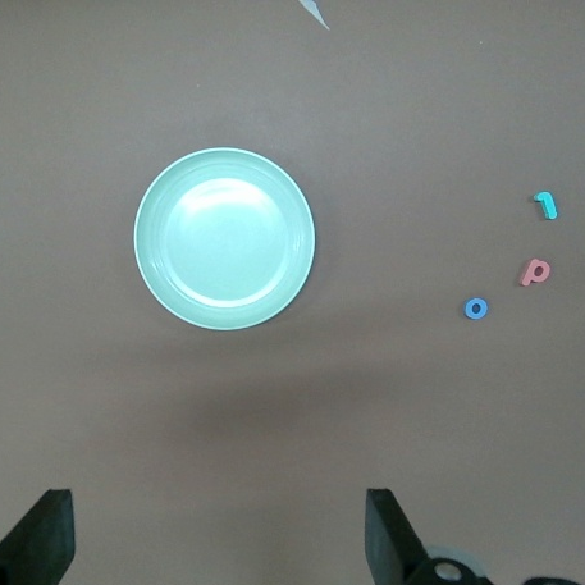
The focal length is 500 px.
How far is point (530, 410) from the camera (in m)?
0.594
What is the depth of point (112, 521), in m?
0.632
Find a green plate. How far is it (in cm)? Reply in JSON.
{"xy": [224, 240], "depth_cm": 56.0}
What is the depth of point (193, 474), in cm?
61.7
